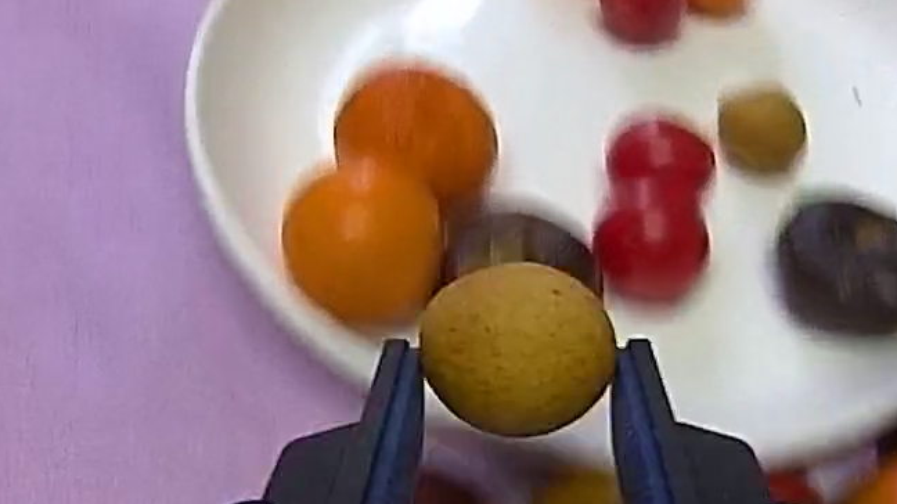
Question: Report the point-to-point distance between the plate located at [306, 24] and the round yellow fruit located at [517, 349]. Use centimeters.
Answer: 19

Question: How far away does the round yellow fruit sit from the point where this was shot in centimeters?
Answer: 11

Question: Camera-to-plate range in centimeters?
Answer: 28

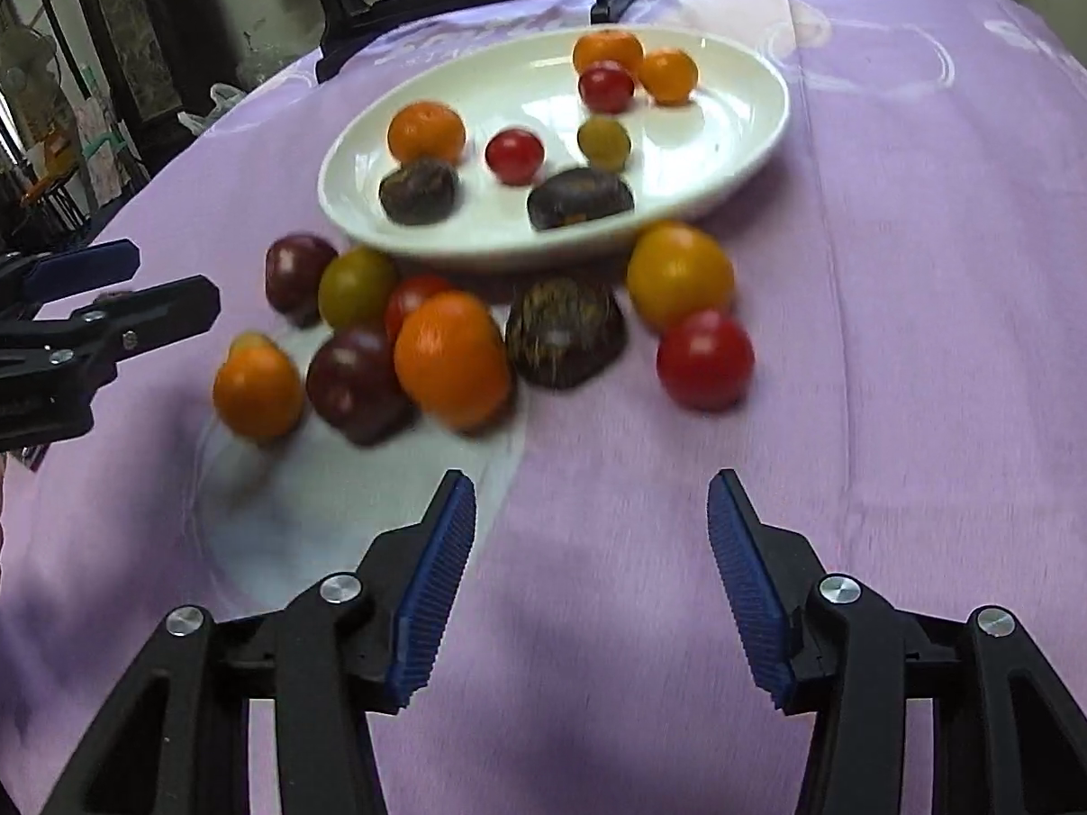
Question: How far away does the red tomato sit from the point where this was shot in centimeters?
Answer: 16

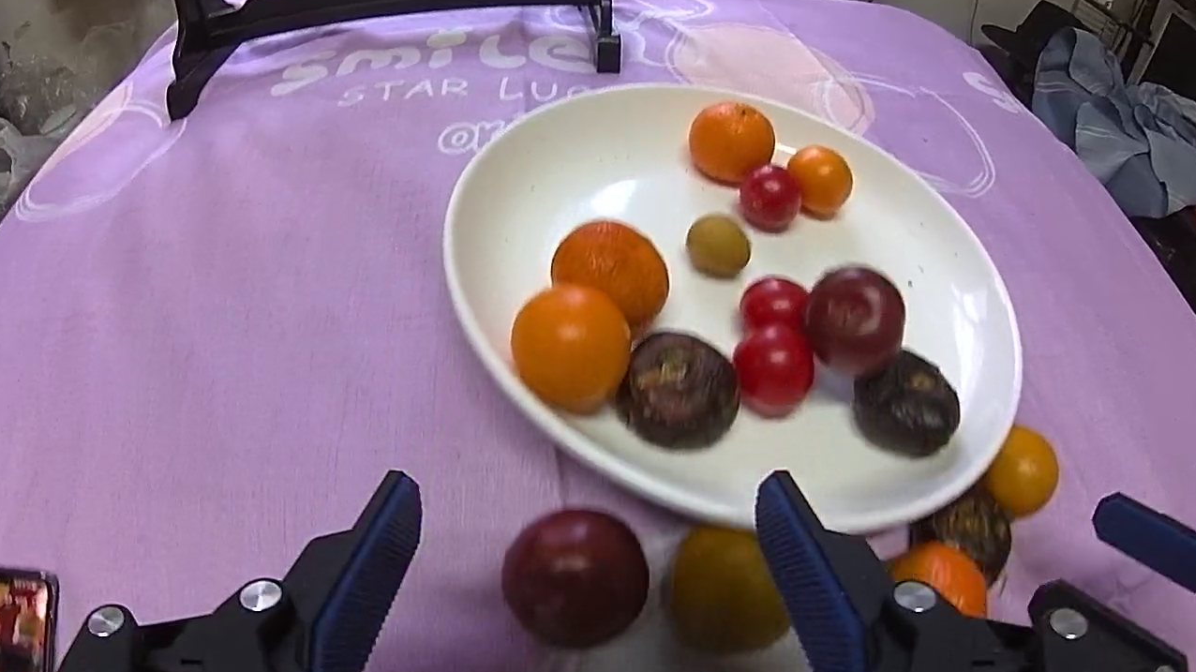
Question: How far away does the dark red plum sit from the point where this was shot in centimeters?
Answer: 18

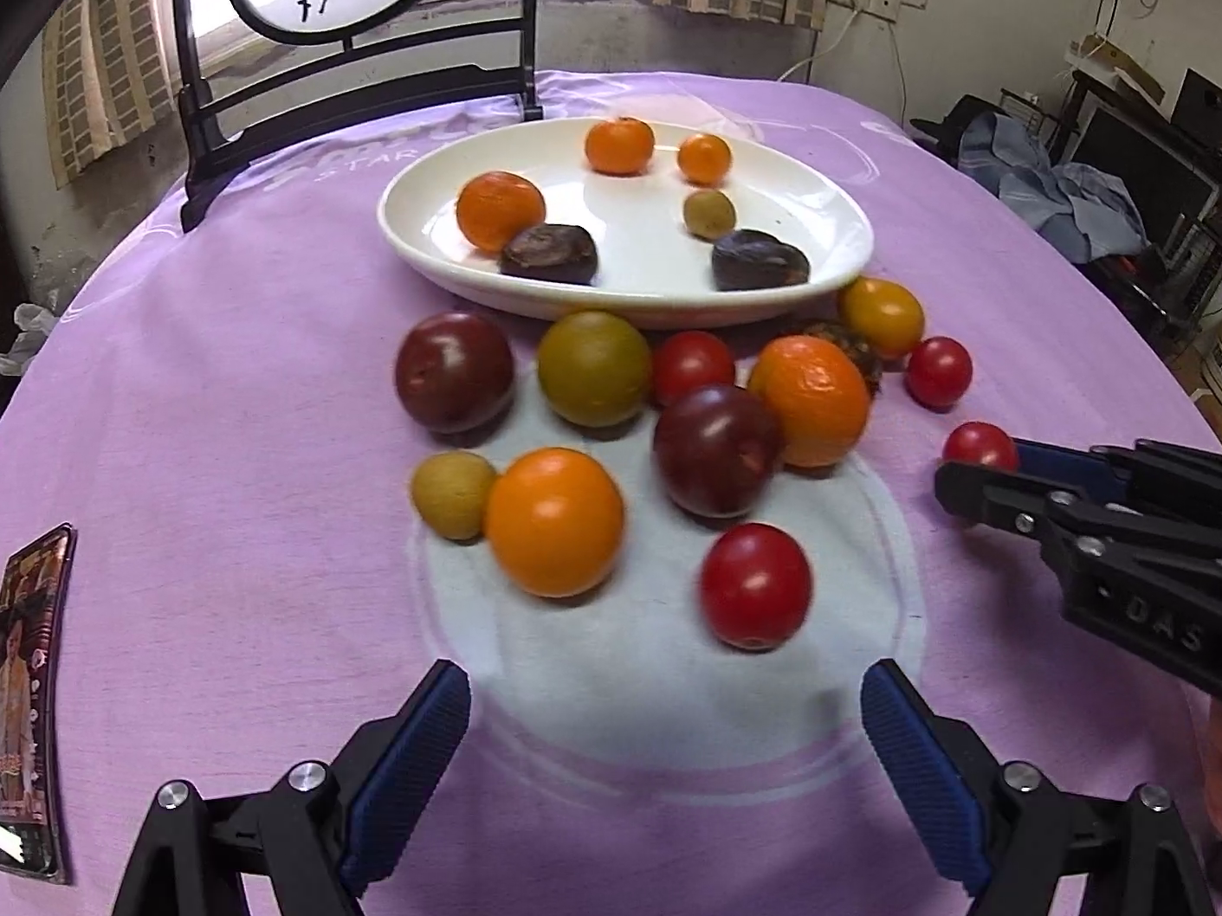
Question: How far away does the orange sit from the point where this was shot in centimeters?
Answer: 12

